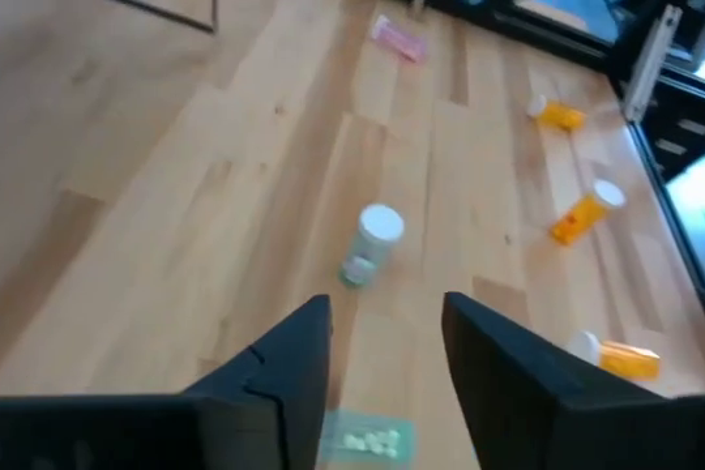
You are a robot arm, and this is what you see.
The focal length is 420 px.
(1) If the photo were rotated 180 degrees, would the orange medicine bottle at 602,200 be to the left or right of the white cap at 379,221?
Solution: left
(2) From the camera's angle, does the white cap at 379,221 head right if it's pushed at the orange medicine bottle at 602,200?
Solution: yes
